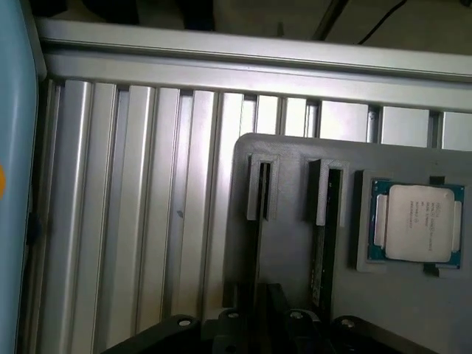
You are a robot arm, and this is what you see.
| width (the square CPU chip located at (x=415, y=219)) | 5.3 centimetres |
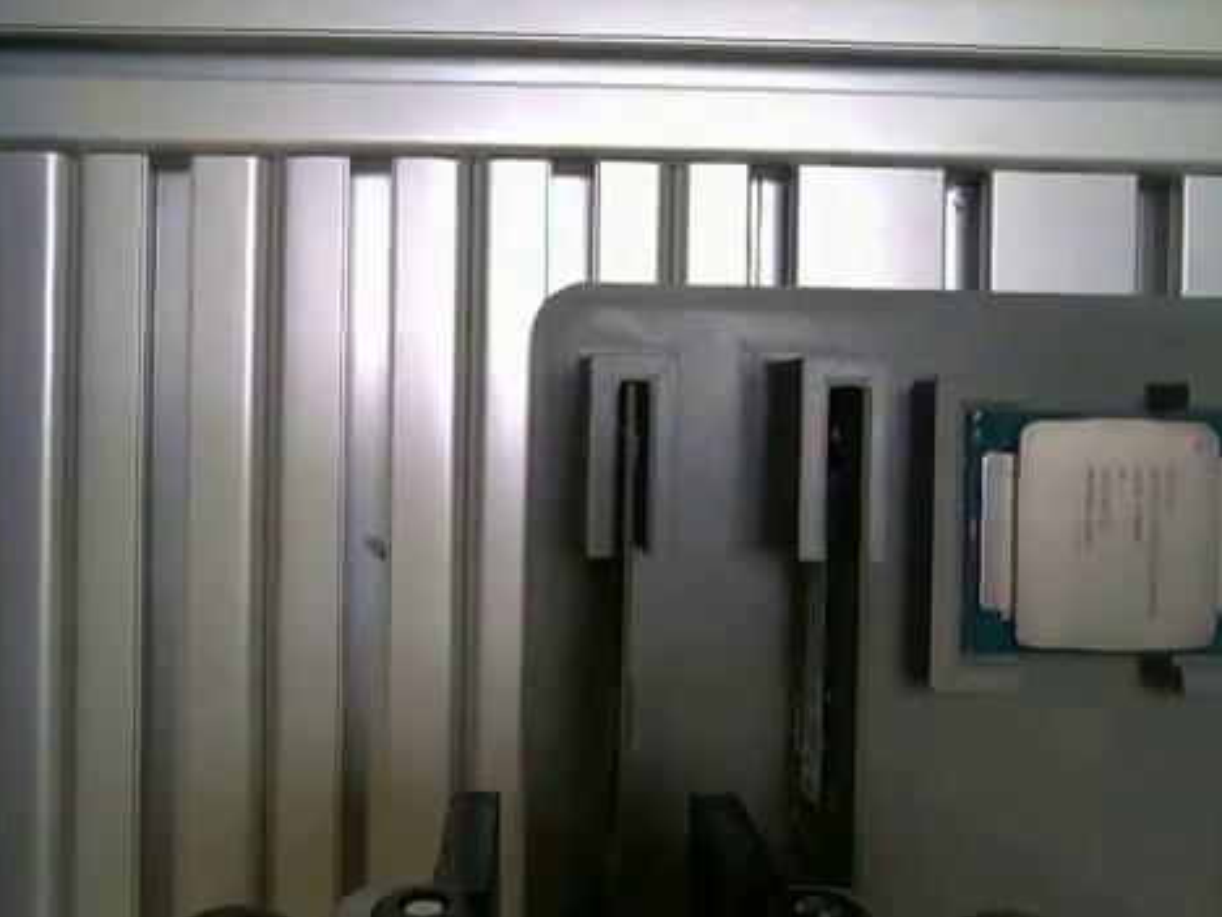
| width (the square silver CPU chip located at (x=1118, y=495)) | 3.8 centimetres |
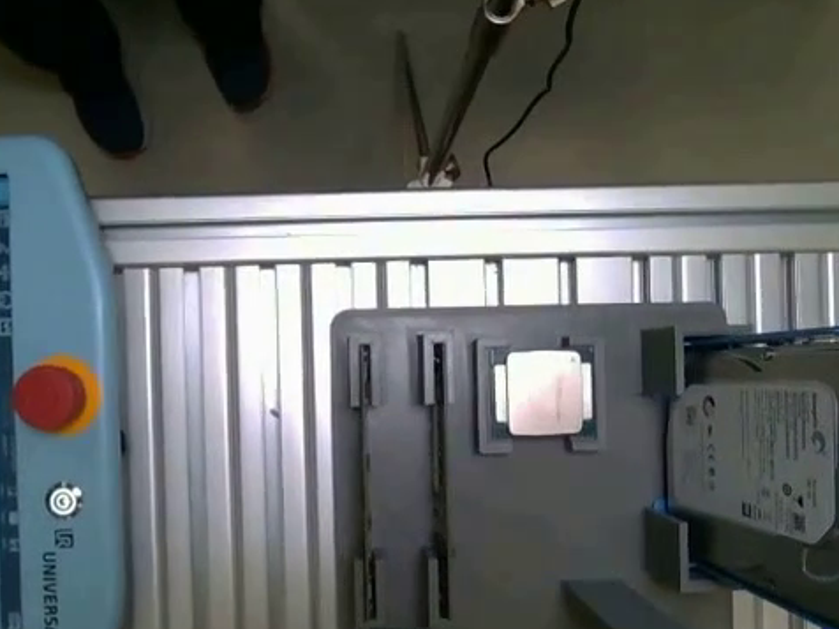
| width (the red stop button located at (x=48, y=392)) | 3.0 centimetres |
